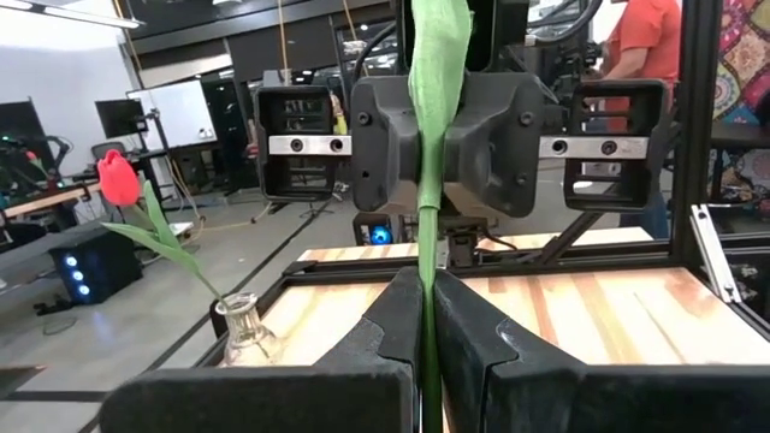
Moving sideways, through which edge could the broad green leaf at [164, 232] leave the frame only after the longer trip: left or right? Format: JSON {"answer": "right"}
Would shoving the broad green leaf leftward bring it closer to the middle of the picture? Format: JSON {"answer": "no"}
